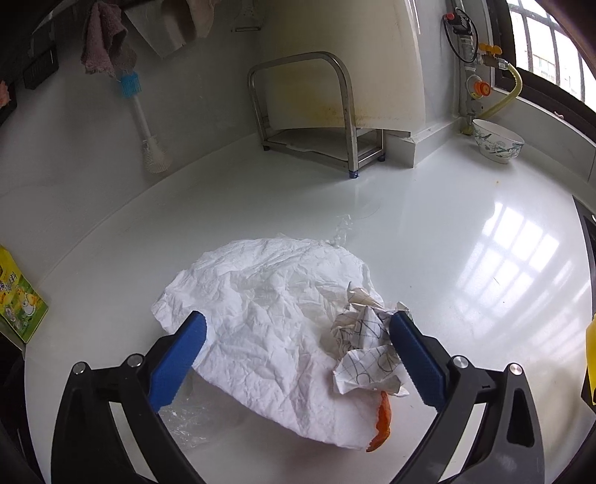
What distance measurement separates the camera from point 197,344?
9.4 cm

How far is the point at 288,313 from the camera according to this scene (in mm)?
122

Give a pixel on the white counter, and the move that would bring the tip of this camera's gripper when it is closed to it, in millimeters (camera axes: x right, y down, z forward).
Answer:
(447,231), offset (151, -54, 64)

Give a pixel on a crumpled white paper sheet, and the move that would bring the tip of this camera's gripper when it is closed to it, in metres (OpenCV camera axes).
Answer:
(268, 309), offset (-0.016, -0.002, -0.007)

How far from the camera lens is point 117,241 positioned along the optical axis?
0.295 meters

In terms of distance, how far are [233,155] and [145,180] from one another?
165mm

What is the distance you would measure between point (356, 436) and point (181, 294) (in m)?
0.130

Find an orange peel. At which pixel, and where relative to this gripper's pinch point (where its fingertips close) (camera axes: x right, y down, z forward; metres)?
(382,424), offset (0.042, 0.053, -0.047)

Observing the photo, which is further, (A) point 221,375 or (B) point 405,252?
(B) point 405,252

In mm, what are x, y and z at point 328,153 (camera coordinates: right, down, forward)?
(43, -136, 299)

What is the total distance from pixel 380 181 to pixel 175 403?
0.319 m

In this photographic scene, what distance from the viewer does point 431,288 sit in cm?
15.7

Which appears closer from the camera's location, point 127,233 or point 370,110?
point 370,110

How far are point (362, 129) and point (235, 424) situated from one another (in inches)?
12.44

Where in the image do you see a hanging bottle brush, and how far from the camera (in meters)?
[155,158], 0.289 meters

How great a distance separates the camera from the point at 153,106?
0.808 ft

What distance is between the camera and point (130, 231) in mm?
306

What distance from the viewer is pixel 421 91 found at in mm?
162

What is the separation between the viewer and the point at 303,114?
0.954ft

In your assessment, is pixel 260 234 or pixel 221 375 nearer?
pixel 221 375

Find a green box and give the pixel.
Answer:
(19, 298)

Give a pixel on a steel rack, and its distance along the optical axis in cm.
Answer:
(348, 111), 22.1 cm

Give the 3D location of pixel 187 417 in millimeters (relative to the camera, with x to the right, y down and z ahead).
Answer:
(-78, 118, 114)
